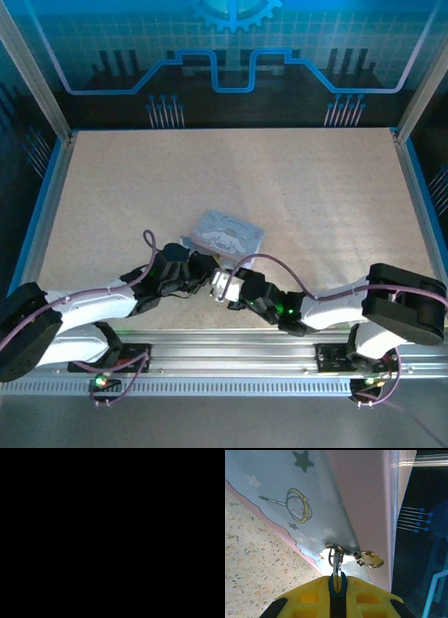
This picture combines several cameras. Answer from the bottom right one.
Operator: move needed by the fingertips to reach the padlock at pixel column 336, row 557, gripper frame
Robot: Left by 0.0 inches / up by 0.7 inches / forward by 0.2 inches.
